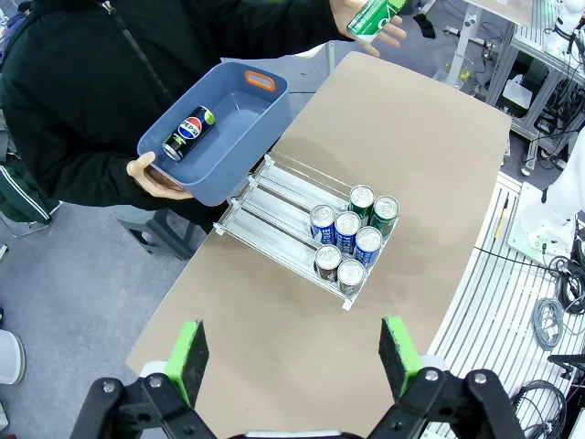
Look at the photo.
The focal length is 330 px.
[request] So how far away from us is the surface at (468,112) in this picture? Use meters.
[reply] around 0.88 meters
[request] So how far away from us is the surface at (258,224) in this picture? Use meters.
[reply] around 0.81 meters
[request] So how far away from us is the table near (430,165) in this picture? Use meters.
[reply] around 0.82 meters
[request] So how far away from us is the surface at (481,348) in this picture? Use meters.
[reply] around 0.74 meters
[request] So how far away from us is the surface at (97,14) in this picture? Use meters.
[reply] around 0.45 meters
